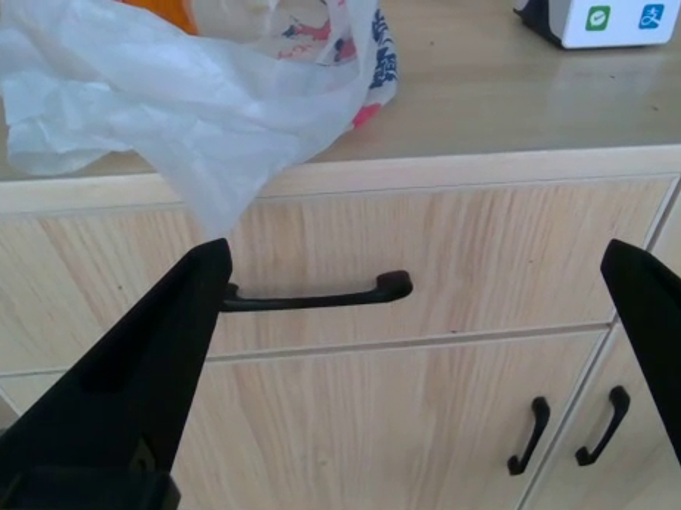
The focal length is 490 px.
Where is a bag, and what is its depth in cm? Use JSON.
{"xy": [194, 81], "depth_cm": 17.8}
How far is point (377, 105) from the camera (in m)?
0.26
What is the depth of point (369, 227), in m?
0.26
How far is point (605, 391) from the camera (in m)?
0.41
